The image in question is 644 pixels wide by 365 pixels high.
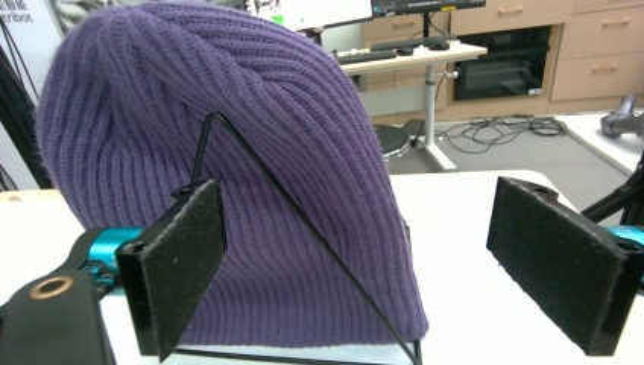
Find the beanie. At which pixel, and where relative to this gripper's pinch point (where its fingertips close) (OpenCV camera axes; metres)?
[228,166], offset (-0.060, -0.017, 0.068)

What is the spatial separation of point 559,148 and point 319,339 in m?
2.12

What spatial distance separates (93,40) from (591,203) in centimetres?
174.0

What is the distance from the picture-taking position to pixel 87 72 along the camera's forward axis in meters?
0.16

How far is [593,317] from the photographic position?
0.217 ft

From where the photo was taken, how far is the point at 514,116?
2358mm

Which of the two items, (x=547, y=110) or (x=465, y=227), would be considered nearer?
(x=465, y=227)

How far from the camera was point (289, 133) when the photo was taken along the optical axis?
6.11 inches

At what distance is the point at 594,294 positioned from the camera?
65mm

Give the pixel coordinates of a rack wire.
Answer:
(304, 221)

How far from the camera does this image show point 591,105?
2.24m

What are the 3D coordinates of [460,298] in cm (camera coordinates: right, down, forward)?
(11.2, 9.3, 26.4)

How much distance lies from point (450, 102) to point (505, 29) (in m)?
0.55

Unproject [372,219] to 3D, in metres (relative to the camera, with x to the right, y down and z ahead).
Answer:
(0.028, 0.020, 0.179)

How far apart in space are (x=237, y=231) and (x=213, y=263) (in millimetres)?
104

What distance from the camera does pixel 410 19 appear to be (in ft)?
7.33

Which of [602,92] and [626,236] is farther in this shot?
[602,92]

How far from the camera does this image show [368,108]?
1895 mm

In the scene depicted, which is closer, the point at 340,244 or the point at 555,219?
the point at 555,219
